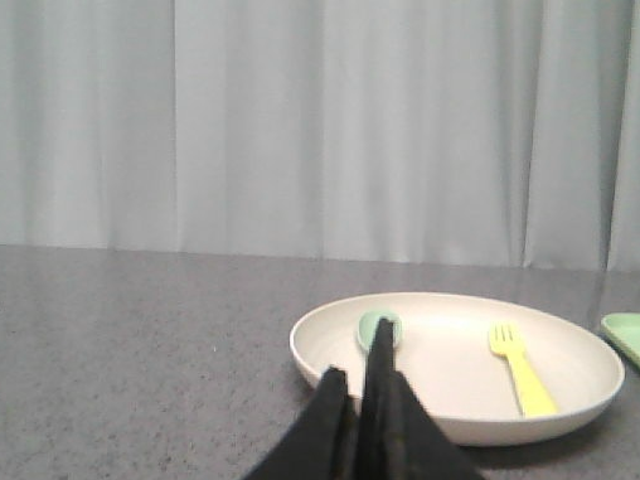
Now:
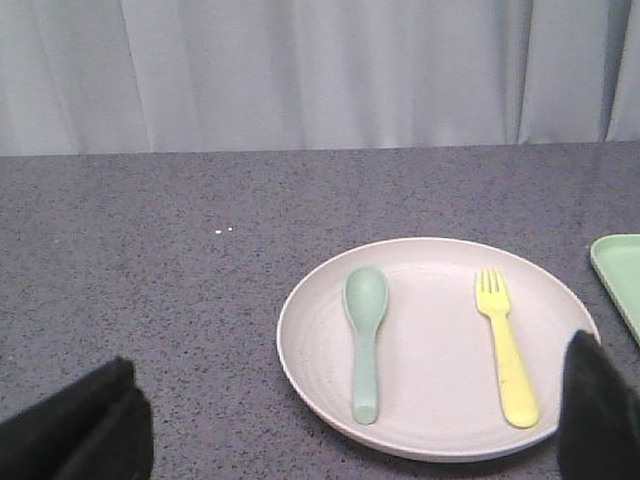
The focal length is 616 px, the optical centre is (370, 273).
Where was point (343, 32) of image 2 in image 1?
[366, 153]
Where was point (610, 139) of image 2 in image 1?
[610, 269]
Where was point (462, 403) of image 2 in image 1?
[480, 416]
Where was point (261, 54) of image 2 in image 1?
[291, 168]
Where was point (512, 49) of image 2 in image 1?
[515, 179]
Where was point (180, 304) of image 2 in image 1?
[190, 337]
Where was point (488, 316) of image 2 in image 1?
[504, 356]
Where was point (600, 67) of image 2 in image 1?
[595, 200]
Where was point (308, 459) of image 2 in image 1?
hidden
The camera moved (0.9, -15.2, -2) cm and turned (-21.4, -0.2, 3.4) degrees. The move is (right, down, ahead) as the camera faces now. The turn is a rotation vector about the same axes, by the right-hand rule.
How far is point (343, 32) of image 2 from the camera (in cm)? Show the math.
Match in image 1: (366, 153)
Lens distortion: small
Corrected for the turn = (366, 153) rotated by (21.4, 0.2, -3.4) degrees = (352, -118)
Disparity in y = -118 - 32 = -150 px
Pixels from centre = -118 - 273 = -391 px
Depth = (focal length * move down - pixels from centre * move ahead) / disparity = (616 * (-15.2) - (-391) * (-2)) / (-150) = (-9363.2 - 782) / (-150) = -10145.2 / (-150) = 67.6 cm
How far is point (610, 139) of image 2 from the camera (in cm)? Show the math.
Match in image 1: (610, 269)
Lens distortion: small
Corrected for the turn = (610, 269) rotated by (21.4, 0.2, -3.4) degrees = (624, 11)
Disparity in y = 11 - 139 = -128 px
Pixels from centre = 11 - 273 = -262 px
Depth = (focal length * move down - pixels from centre * move ahead) / disparity = (616 * (-15.2) - (-262) * (-2)) / (-128) = (-9363.2 - 524) / (-128) = -9887.2 / (-128) = 77.2 cm
